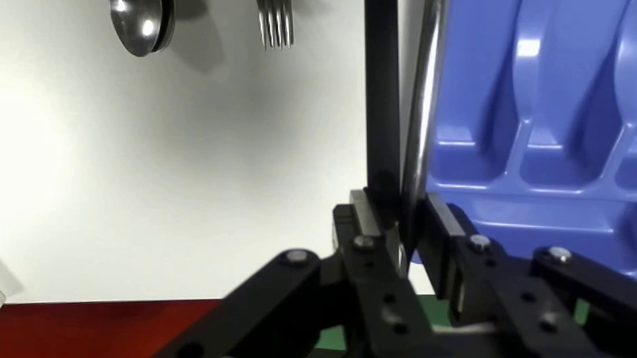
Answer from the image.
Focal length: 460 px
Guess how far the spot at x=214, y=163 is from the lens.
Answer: 17 in.
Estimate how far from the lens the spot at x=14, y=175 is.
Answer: 19 in.
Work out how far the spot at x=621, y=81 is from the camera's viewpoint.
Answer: 13 in.
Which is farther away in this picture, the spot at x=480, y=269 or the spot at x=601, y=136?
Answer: The spot at x=601, y=136.
